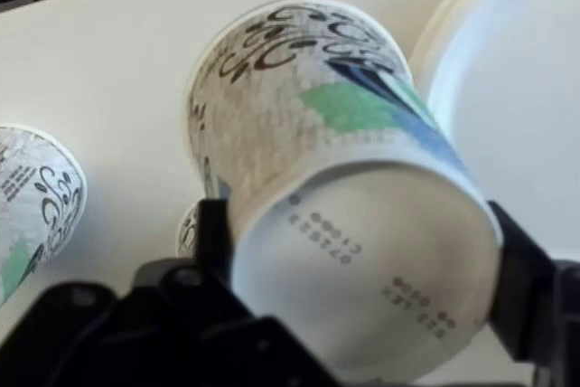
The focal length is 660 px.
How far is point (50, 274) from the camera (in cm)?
40.3
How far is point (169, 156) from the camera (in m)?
0.377
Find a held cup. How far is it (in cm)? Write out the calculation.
Pixel: (363, 293)
Endpoints: (233, 254), (443, 134)
Apparent size = sqrt((443 - 233)**2 + (254 - 134)**2) = 242 px
True size ~ 5.6 cm
Depth = focal length * true size / apparent size = 660 * 5.6 / 242 = 15.3 cm
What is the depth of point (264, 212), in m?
0.136
